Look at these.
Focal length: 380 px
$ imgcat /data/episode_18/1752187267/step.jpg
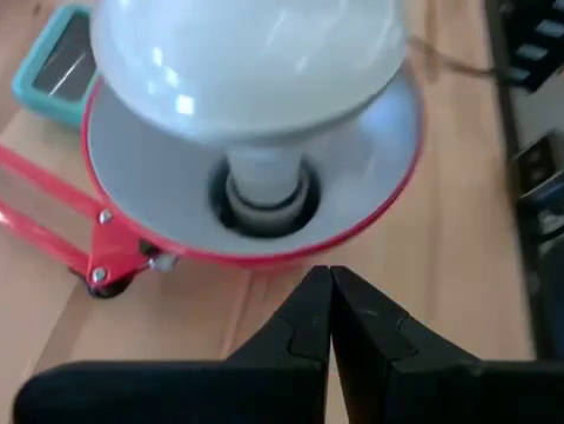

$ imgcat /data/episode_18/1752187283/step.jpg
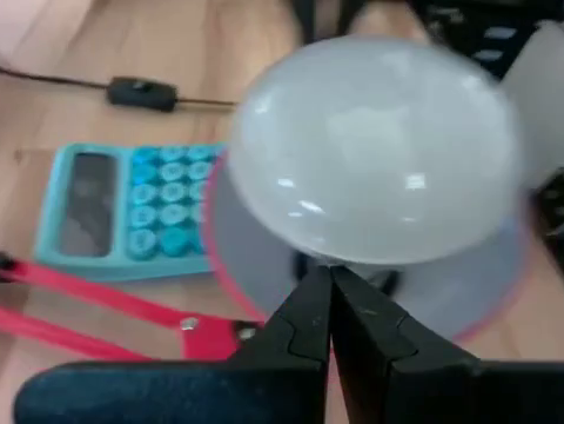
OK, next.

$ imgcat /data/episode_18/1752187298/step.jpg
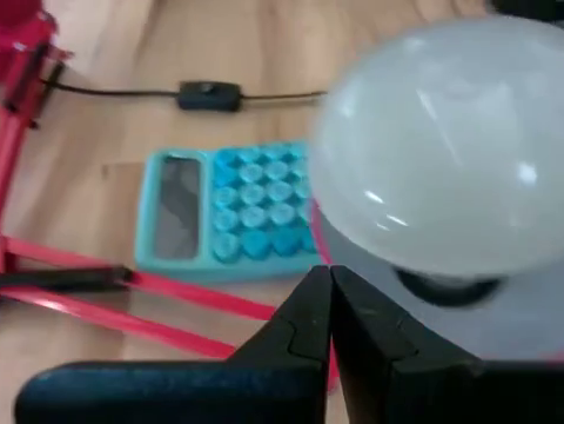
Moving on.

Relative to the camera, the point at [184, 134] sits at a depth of 14in.
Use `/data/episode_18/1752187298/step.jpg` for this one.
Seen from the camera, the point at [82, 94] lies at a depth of 15in.
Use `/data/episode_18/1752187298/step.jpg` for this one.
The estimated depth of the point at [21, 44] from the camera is 14in.
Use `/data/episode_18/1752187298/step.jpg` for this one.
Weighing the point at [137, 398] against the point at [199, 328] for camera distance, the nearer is the point at [137, 398].
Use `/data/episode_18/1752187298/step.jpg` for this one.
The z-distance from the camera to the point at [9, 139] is 12in.
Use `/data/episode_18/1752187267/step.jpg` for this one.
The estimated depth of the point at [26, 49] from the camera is 12in.
